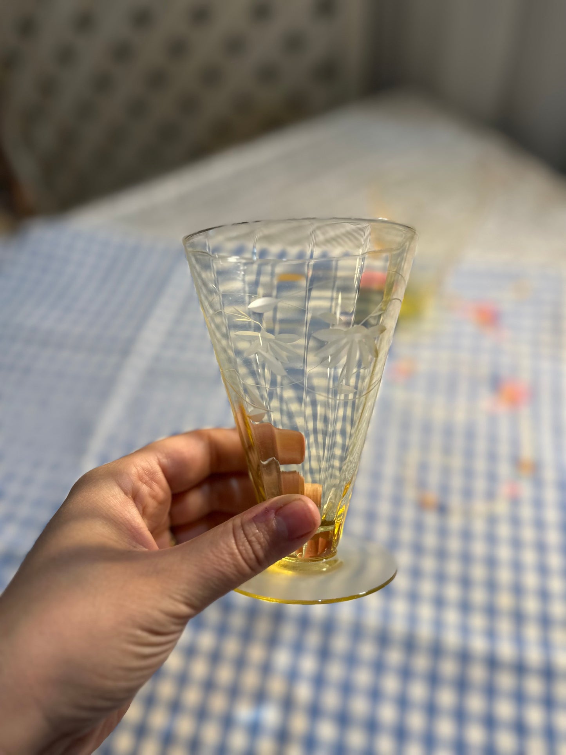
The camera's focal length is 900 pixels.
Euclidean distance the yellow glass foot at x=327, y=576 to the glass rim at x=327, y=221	5 in
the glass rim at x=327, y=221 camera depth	13 in
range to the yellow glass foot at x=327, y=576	13 in
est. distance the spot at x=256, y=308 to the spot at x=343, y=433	2 in
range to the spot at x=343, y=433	13 in
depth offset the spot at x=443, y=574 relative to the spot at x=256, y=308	7 in
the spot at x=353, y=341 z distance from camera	12 in
